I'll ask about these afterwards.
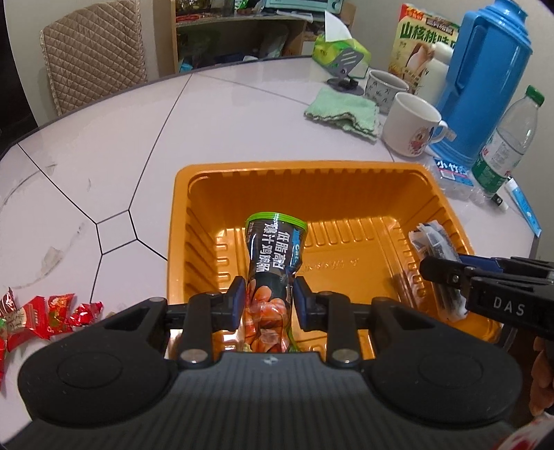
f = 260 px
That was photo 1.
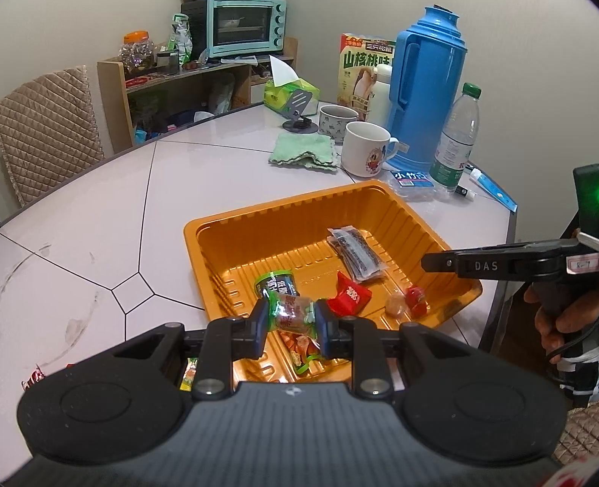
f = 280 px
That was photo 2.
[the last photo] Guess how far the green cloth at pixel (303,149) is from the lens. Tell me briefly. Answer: Depth: 0.513 m.
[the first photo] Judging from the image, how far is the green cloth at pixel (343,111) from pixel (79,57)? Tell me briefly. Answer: Around 1.023 m, point to point.
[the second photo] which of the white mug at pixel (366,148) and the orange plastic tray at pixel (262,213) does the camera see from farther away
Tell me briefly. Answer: It's the white mug.
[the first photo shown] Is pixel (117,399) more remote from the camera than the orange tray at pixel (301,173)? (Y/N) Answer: N.
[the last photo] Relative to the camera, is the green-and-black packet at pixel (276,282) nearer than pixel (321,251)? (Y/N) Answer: Y.
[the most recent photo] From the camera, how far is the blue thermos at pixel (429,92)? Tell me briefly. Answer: Somewhere near 0.430 m.
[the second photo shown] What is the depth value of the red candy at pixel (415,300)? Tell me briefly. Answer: Around 0.307 m.
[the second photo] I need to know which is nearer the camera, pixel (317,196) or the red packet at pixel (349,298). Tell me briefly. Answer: The red packet at pixel (349,298) is closest.
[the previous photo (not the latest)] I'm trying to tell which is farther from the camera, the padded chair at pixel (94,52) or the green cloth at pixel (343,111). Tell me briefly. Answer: My answer is the padded chair.
